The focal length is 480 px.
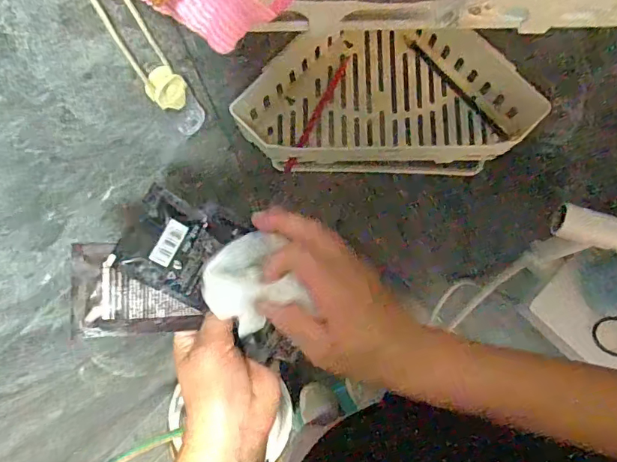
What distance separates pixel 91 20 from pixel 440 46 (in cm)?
39.8

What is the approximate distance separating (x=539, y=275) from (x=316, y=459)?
403 millimetres

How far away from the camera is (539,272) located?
59.2 centimetres

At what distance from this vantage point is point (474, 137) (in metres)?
0.569

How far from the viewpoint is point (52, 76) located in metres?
0.320

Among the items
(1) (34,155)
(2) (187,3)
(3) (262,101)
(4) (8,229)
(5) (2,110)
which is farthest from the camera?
(3) (262,101)

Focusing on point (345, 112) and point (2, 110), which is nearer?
point (2, 110)

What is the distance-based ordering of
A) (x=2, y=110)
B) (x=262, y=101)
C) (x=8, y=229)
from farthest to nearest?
(x=262, y=101), (x=8, y=229), (x=2, y=110)

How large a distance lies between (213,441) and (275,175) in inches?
12.38

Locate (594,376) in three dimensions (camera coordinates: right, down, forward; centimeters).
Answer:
(20.0, 10.2, 32.4)

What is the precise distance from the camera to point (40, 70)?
0.309 metres

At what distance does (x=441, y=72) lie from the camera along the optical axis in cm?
57.7

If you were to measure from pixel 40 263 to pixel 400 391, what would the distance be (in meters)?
0.356

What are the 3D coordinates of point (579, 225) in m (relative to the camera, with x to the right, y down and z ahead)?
(0.300, -0.007, 0.518)

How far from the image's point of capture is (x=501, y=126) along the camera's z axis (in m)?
0.565

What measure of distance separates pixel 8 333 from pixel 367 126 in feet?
1.503

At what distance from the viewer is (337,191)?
1.869 feet

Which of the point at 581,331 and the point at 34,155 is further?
the point at 581,331

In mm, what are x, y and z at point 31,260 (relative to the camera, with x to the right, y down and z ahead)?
(-255, 28, 448)

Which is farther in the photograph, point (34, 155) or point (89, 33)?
point (34, 155)

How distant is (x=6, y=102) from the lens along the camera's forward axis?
309mm

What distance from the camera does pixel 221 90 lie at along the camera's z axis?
499 mm

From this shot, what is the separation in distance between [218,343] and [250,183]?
0.256m
